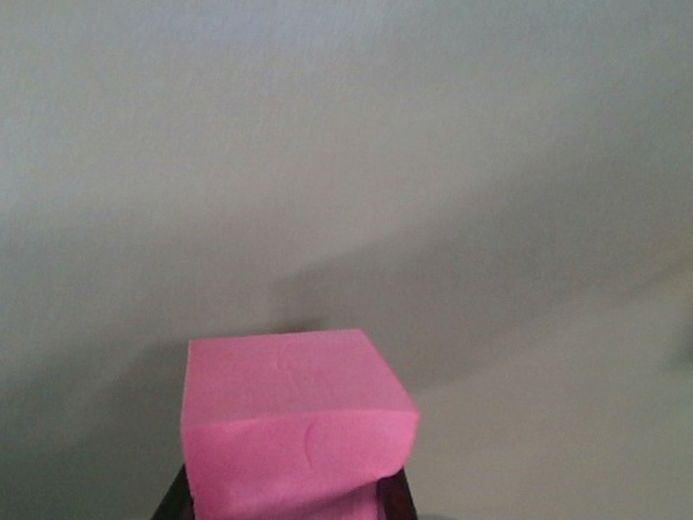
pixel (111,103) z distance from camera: 200 millimetres
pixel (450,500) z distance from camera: 282 millimetres
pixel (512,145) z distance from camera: 231 millimetres
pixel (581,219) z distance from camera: 247 millimetres
